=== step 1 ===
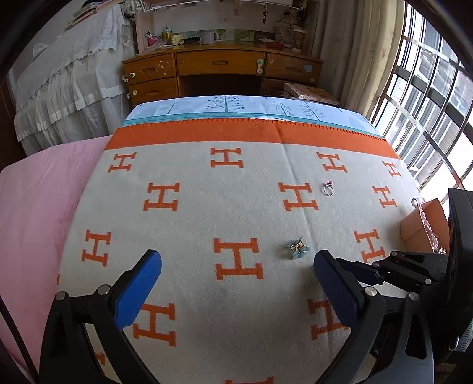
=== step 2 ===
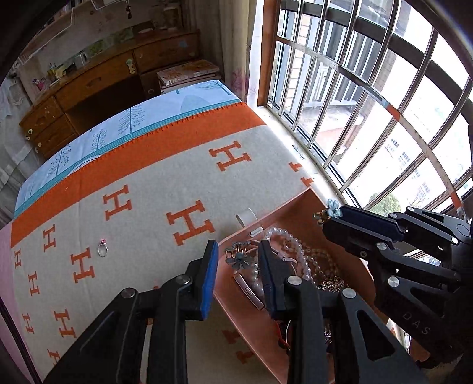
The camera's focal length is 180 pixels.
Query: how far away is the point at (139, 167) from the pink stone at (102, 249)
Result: The 3D distance between the pink stone at (102, 249) and the point at (139, 167) comes to 13.1 centimeters.
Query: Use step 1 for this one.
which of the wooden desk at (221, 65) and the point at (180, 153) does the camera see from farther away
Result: Comparing the point at (180, 153) and the wooden desk at (221, 65), the more distant object is the wooden desk at (221, 65).
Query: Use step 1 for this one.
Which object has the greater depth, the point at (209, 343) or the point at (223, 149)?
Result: Out of the point at (209, 343) and the point at (223, 149), the one further from the camera is the point at (223, 149).
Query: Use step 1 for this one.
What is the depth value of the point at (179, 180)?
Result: The distance between the lens and the point at (179, 180) is 23.5 centimeters.
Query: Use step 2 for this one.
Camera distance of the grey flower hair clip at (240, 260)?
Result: The range from the camera to the grey flower hair clip at (240, 260) is 16.3 centimeters.
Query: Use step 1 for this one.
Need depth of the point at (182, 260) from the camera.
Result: The point at (182, 260) sits 17.3 centimeters from the camera.
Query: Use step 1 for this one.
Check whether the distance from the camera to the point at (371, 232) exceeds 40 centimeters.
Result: nope
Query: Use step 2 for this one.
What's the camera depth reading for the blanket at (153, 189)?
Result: Along the camera's viewing axis, the blanket at (153, 189) is 22.7 centimeters out.
